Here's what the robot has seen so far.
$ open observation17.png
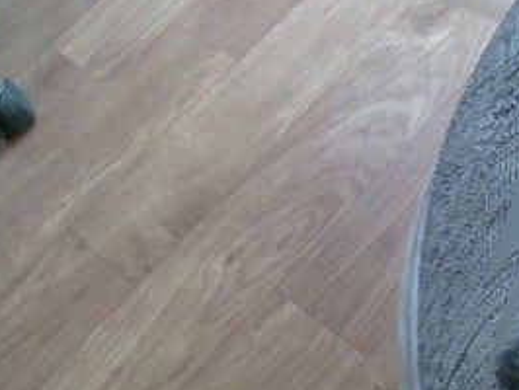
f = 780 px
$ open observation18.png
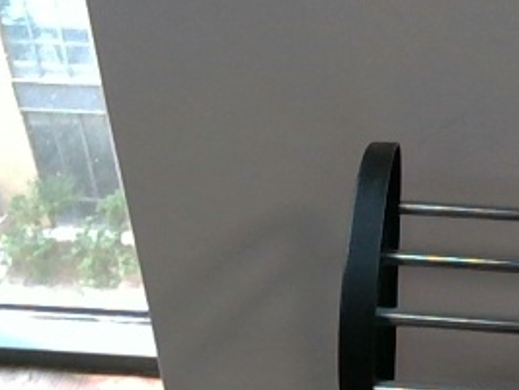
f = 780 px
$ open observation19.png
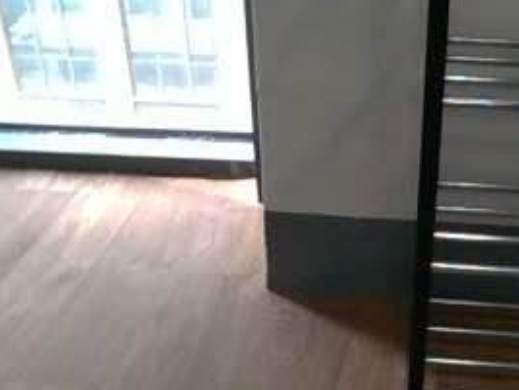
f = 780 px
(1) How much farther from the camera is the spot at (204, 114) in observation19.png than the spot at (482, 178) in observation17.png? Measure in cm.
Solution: 147.2
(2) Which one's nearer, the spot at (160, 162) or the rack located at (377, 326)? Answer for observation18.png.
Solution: rack located at (377, 326)
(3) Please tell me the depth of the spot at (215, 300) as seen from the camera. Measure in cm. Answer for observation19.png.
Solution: 102.0
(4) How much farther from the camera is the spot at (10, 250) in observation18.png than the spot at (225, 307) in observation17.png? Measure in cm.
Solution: 48.2
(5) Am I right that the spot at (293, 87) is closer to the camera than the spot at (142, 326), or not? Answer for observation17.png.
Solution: No
